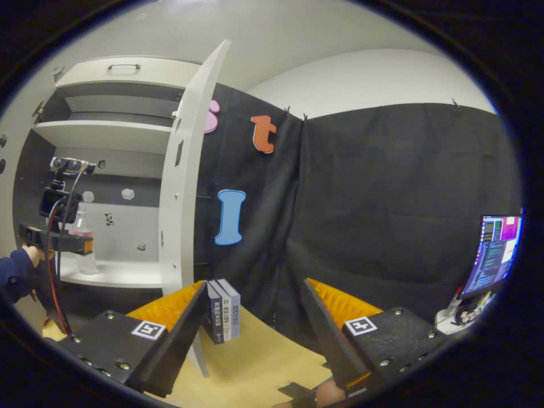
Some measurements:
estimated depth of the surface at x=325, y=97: 124 centimetres
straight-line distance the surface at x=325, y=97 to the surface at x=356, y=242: 130 centimetres
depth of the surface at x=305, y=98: 138 centimetres
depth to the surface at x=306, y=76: 143 centimetres
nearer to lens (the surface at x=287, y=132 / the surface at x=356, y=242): the surface at x=356, y=242
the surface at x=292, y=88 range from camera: 152 centimetres
